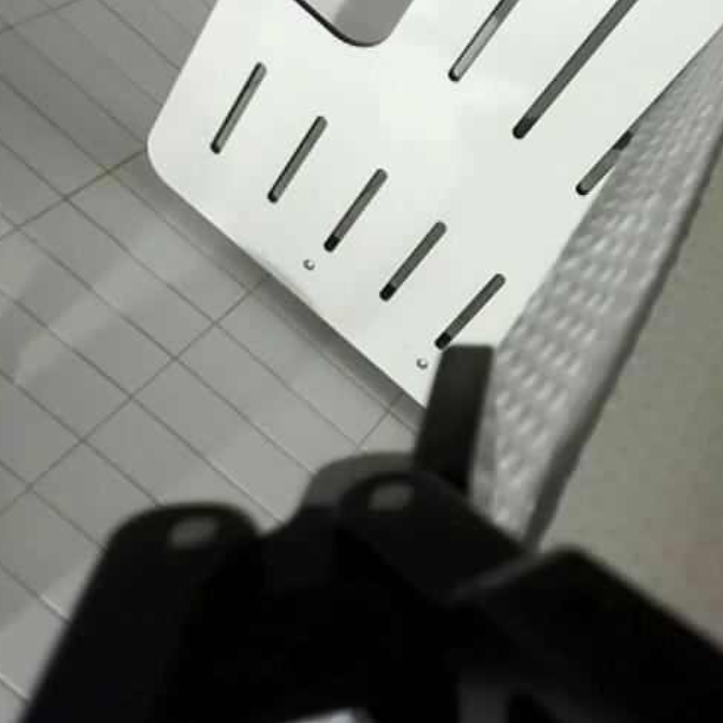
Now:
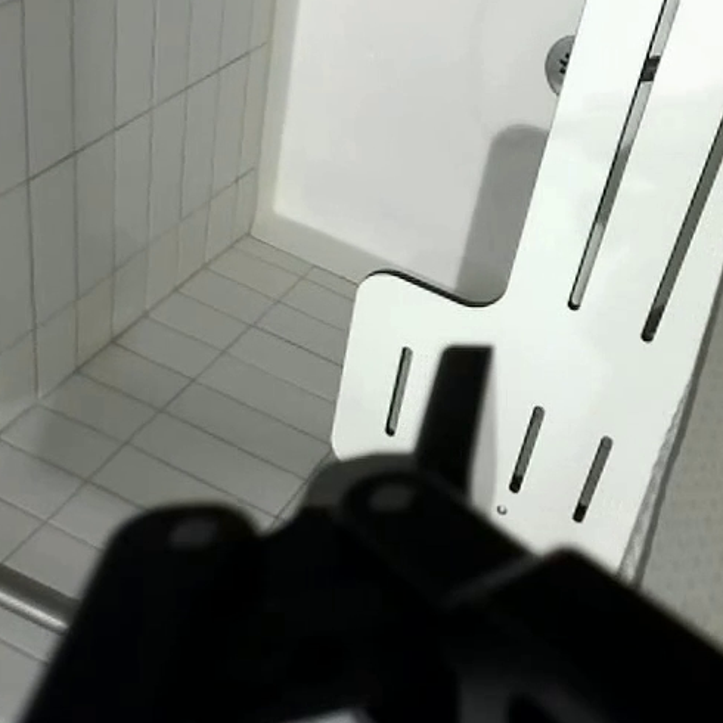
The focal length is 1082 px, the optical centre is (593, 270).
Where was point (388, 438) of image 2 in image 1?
[214, 158]
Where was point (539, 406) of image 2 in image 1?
[382, 170]
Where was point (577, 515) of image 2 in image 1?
[385, 294]
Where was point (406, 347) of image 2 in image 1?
[261, 64]
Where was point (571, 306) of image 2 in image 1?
[451, 76]
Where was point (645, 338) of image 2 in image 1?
[515, 134]
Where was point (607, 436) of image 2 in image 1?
[442, 222]
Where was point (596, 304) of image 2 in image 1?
[479, 84]
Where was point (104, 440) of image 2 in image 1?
out of view
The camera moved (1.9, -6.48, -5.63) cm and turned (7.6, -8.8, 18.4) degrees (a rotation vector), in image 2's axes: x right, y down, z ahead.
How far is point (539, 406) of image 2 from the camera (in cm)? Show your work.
In image 1: (382, 170)
Lens distortion: small
With the camera's turn undone = (382, 170) rotated by (-7.6, 8.8, -18.4) degrees = (551, 356)
Shift in y = 356 - 406 = -50 px
Pixels from centre = 356 - 270 = 86 px
Depth = (focal length * move down - pixels from centre * move ahead) / shift = (1082 * (-6.48) - 86 * (-5.63)) / (-50) = (-7011.36 - (-484.18)) / (-50) = -6527.18 / (-50) = 130.5 cm
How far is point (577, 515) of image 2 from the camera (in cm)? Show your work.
In image 1: (385, 294)
Lens distortion: small
With the camera's turn undone = (385, 294) rotated by (-7.6, 8.8, -18.4) degrees = (590, 473)
Shift in y = 473 - 515 = -42 px
Pixels from centre = 473 - 270 = 203 px
Depth = (focal length * move down - pixels from centre * move ahead) / shift = (1082 * (-6.48) - 203 * (-5.63)) / (-42) = (-7011.36 - (-1142.89)) / (-42) = -5868.47 / (-42) = 139.7 cm
